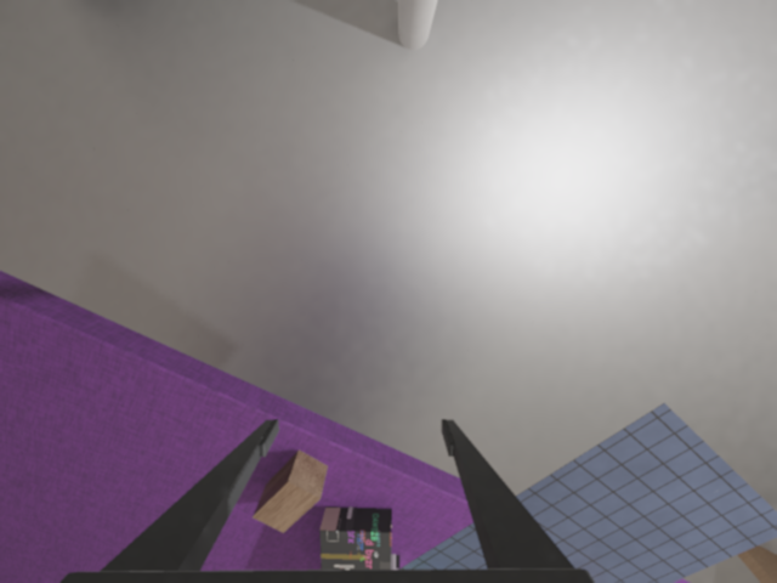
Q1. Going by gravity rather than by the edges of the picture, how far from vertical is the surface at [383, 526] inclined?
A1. 11°

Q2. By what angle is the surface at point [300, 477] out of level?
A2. 90°

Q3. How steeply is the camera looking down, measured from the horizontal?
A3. 67°

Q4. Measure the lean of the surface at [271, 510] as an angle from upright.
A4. 89°

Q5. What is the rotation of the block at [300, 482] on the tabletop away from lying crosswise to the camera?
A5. 51°

